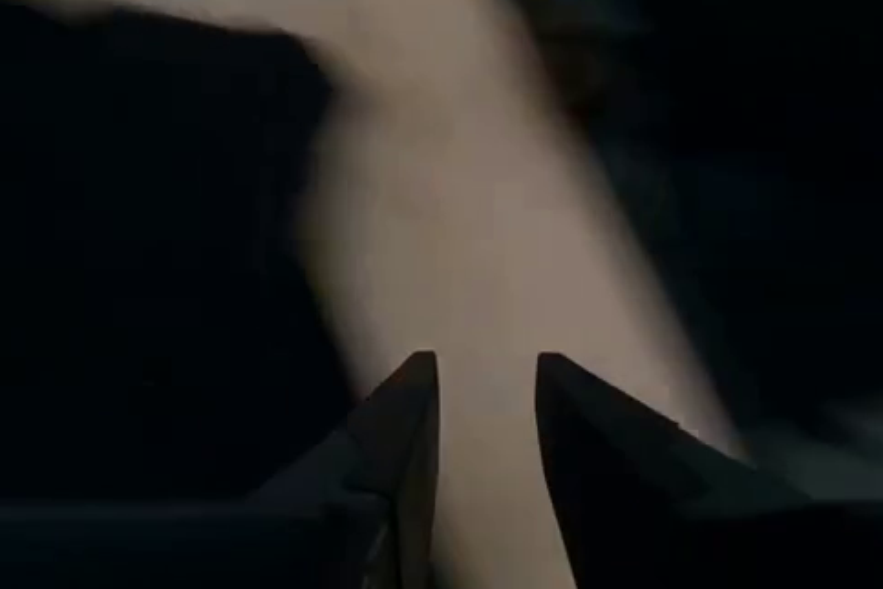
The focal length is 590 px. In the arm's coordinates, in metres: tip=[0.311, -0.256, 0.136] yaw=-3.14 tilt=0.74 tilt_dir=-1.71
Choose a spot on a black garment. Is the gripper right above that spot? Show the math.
Black garment: at (95, 357)
Where the gripper would land: (427, 456)
Gap right in the picture ≈ -0.128 m
Gap up in the picture ≈ 0.035 m
Picture right, in the arm's axes = (cos(yaw), sin(yaw)) = (cos(-3.14), sin(-3.14)) = (-1.000, -0.002)
Picture up, in the arm's axes = (-sin(yaw), cos(yaw)) = (0.002, -1.000)
Move = gap right · picture right + gap up · picture up = -0.128 · (-1.000, -0.002) + 0.035 · (0.002, -1.000) = (0.128, -0.035) m
Target = tip + move = (0.311, -0.256) + (0.128, -0.035) = (0.439, -0.291) m
Distance to move = √(0.128² + (-0.035)²) = 0.133 m
Lined up (within 0.02 m)? 0.133 ≥ 0.02, so no
